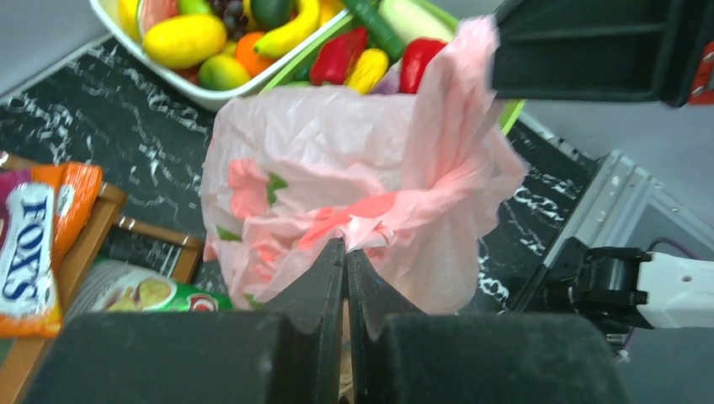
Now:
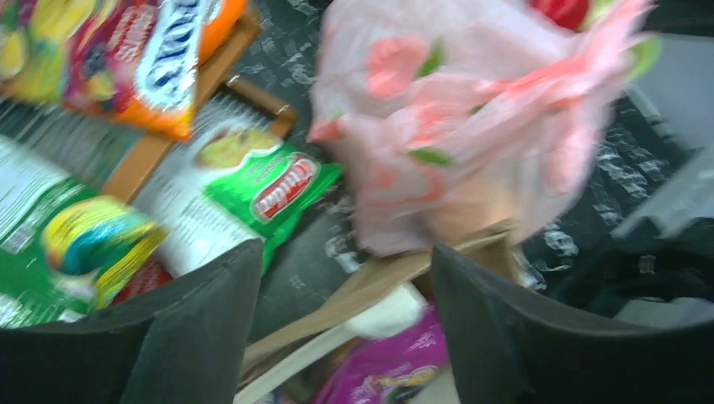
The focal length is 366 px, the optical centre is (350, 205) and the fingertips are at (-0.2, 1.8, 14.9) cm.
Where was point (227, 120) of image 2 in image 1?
[118, 282]
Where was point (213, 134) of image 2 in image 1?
[105, 300]
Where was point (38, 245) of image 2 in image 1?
out of view
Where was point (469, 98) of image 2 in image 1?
[293, 233]
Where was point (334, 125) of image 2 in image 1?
[212, 250]
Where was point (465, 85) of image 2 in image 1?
[285, 224]
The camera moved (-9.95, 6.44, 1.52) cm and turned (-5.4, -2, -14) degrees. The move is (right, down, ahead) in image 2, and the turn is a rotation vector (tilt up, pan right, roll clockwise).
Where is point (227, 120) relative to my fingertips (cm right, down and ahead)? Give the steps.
Same point in image 1: (118, 282)
Lens distortion: small
With the camera's turn undone = (118, 282) rotated by (5.4, 2, 14) degrees = (130, 191)
Disparity in x = 130 - 227 = -97 px
Pixels from centre = 130 - 350 = -220 px
Depth = (focal length * move right - pixels from centre * move ahead) / disparity = (366 * (-9.95) - (-220) * 1.52) / (-97) = (-3641.7 - (-334.4)) / (-97) = -3307.3 / (-97) = 34.1 cm
Right of the camera = (x - centre x) * depth / focal length = (227 - 350) * 34.1 / 366 = -11.5 cm
Down from the camera = (y - centre y) * depth / focal length = (120 - 205) * 34.1 / 366 = -7.9 cm
From the fingertips = (right, down, depth) - fingertips = (-11.5, -7.9, 34.1) - (-0.2, 1.8, 14.9) = (-11.3, -9.7, 19.2) cm
Between the fingers? no
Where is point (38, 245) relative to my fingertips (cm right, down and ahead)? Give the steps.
Same point in image 1: out of view, so can't triangulate
Estimated depth: about 21.4 cm
Right of the camera: about -18.6 cm
Down from the camera: about 2.4 cm
From the fingertips = (right, down, depth) - fingertips = (-18.6, 2.4, 21.4) - (-0.2, 1.8, 14.9) = (-18.4, 0.6, 6.5) cm
Between the fingers? no
